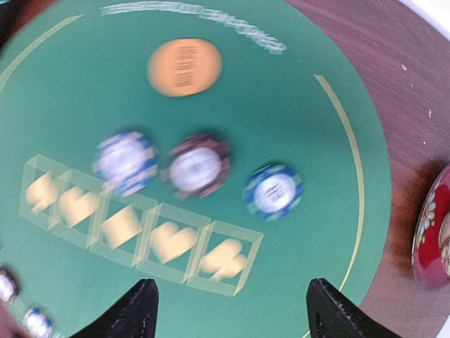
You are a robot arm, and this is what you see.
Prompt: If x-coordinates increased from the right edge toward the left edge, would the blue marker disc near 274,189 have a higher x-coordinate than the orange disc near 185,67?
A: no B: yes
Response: A: no

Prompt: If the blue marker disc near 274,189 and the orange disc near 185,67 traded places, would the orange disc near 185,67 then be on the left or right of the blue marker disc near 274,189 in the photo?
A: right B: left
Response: A: right

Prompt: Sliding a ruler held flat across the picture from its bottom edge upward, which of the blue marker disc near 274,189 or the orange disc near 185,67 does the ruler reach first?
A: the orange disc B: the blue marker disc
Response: B: the blue marker disc

